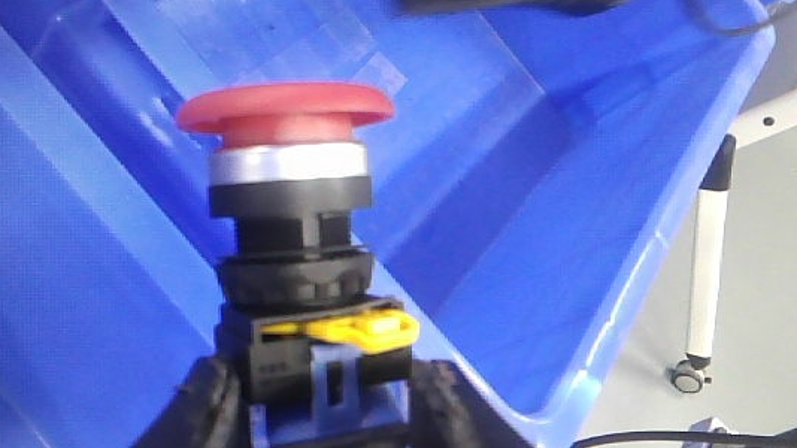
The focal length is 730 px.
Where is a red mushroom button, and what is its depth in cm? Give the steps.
Position in the image: (285, 106)
Edge pixels: (176, 121), (392, 104)
Apparent size = sqrt((392 - 176)**2 + (121 - 104)**2) = 217 px
Real size ~ 3.4 cm
Depth = focal length * real size / apparent size = 730 * 3.4 / 217 = 11.4 cm
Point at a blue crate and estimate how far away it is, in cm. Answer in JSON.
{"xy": [23, 217], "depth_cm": 22.3}
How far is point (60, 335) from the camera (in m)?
0.258
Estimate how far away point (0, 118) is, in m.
0.198
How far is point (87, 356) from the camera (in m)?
0.254
